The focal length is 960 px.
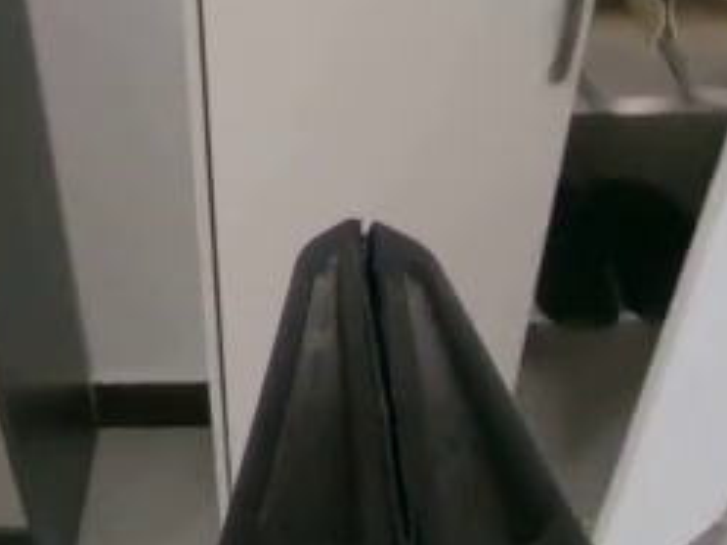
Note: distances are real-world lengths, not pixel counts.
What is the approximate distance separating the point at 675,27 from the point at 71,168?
1.790 ft

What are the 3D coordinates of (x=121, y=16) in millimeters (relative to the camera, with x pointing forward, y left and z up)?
(837, 213, 222)

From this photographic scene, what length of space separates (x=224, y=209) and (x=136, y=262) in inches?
14.56

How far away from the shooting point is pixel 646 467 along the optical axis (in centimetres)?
71.9

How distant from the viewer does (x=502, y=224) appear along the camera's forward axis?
684 mm

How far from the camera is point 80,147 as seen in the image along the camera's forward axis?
90.9 cm

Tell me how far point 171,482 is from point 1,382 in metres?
0.35

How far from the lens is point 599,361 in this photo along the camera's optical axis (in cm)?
88.3

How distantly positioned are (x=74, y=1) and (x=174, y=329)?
375 mm

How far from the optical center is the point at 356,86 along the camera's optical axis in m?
0.61

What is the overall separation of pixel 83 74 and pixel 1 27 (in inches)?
5.27

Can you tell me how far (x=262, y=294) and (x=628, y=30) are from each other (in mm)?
335

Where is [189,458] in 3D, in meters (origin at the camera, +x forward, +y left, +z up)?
(1.065, 0.198, -0.206)

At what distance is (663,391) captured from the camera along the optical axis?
67.0 centimetres

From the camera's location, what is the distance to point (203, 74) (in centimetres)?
59.3

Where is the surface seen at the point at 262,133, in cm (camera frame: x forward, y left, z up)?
(62.2, 6.8, 8.9)

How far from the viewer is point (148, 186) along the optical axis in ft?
3.09

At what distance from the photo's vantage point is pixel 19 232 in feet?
2.56
